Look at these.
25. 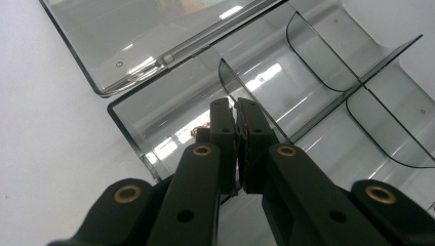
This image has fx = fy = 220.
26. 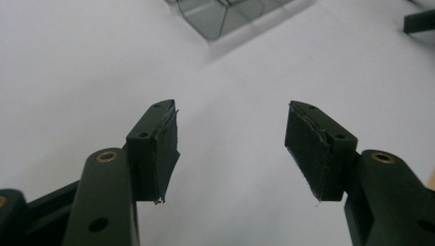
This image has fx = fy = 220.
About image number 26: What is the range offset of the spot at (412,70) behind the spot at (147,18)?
about 5.4cm
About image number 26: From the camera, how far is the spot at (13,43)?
about 17.5cm
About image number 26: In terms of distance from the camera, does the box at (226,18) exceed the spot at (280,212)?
yep
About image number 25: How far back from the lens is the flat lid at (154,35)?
about 14.9cm
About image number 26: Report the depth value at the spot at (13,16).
about 18.7cm
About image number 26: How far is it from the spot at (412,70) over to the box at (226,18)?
about 23.8cm
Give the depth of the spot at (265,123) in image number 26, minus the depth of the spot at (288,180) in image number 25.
12.8cm
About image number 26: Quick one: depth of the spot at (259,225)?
about 15.1cm
